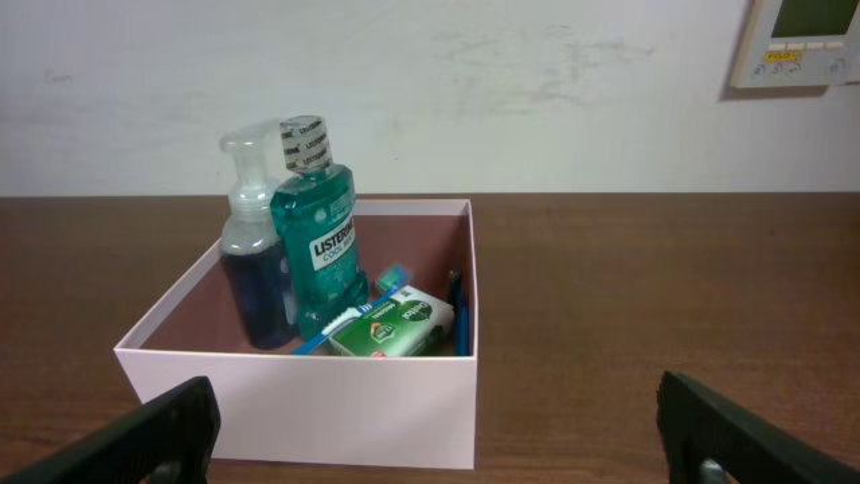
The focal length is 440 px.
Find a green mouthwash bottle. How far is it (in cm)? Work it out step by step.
Location: (319, 234)
Opposite edges: (301, 115), (329, 322)
Apparent size = √((329 - 301)² + (322 - 115)²) = 209 px
True size ≈ 15.6 cm
Distance from the camera = focal length × true size / apparent size = 440 × 15.6 / 209 = 32.8 cm
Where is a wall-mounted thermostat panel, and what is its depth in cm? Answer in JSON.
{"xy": [796, 42], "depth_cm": 49.1}
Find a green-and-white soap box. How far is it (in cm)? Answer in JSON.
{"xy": [393, 323], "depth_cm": 33.7}
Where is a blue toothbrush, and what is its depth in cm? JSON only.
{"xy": [352, 312], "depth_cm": 35.1}
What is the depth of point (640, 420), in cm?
28.7
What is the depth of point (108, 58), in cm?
56.4
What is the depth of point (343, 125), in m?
0.591
